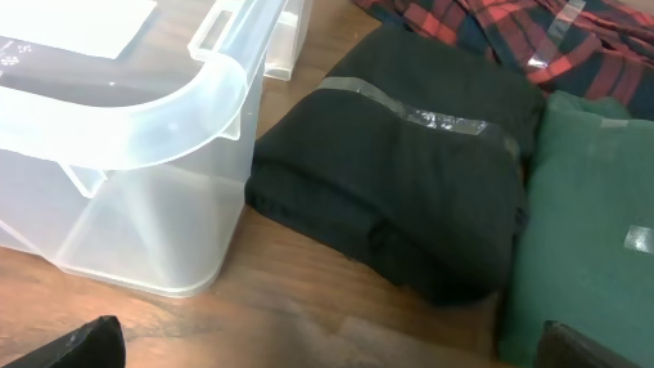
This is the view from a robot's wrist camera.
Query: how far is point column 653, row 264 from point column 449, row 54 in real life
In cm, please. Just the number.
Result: 16.4
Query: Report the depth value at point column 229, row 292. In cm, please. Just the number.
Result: 20.3
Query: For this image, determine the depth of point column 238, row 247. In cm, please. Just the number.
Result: 21.8
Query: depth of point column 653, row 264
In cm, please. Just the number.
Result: 18.5
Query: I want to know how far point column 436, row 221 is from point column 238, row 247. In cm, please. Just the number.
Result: 10.2
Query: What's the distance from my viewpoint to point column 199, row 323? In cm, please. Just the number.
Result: 19.2
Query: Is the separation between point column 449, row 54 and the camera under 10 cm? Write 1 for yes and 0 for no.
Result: 0
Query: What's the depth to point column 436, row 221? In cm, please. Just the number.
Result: 19.1
